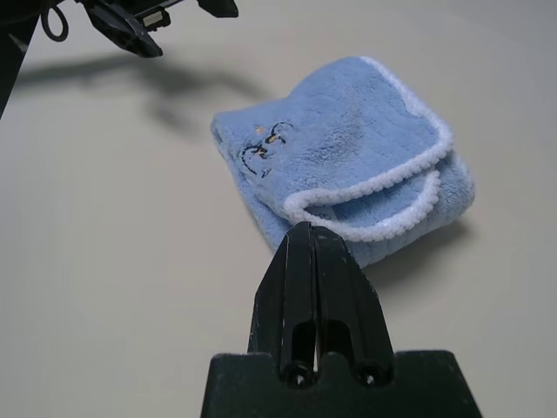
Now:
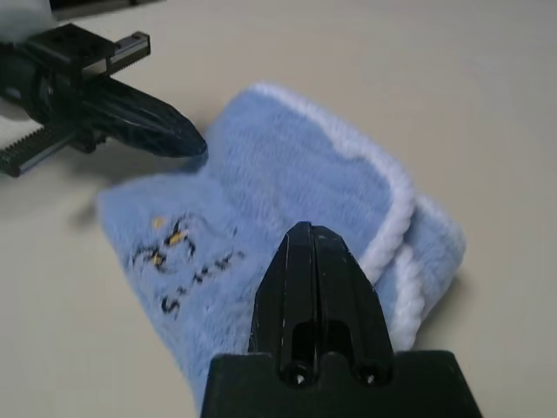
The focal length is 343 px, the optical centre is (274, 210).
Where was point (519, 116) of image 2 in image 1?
out of view
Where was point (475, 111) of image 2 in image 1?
[526, 123]
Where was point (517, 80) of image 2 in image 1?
out of view
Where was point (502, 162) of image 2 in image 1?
[532, 165]
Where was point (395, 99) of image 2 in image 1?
[457, 101]
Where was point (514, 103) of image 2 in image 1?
out of view
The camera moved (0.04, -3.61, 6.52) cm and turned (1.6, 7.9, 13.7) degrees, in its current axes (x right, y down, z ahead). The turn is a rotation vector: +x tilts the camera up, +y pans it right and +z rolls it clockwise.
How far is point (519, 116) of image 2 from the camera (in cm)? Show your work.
Same point in image 1: out of view, so can't triangulate
Estimated depth ≈ 25.0 cm
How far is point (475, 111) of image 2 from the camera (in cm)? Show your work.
Same point in image 1: (526, 123)
Lens distortion: small
With the camera's turn undone = (526, 123) rotated by (-1.6, -7.9, -13.7) degrees = (435, 93)
Parallax in x = 435 − 475 = -40 px
Pixels from centre = 435 − 274 = 161 px
Depth = (focal length × move right − pixels from centre × move ahead) / parallax = (343 × 0.04 − 161 × 6.52) / (-40) = (13.72 − 1049.72) / (-40) = -1036 / (-40) = 25.9 cm
